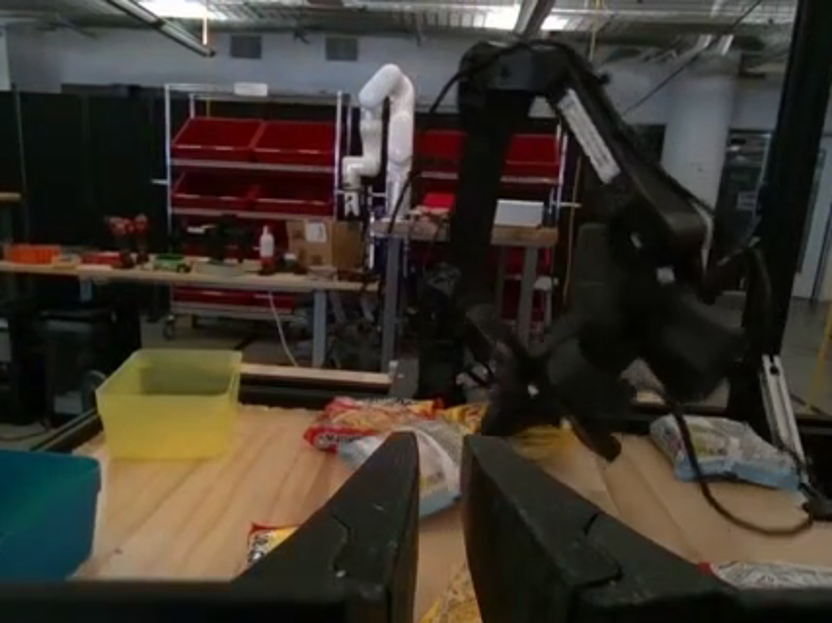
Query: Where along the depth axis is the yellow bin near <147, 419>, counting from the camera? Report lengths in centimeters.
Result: 60.0 centimeters
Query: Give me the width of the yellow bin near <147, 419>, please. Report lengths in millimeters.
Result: 127 millimeters
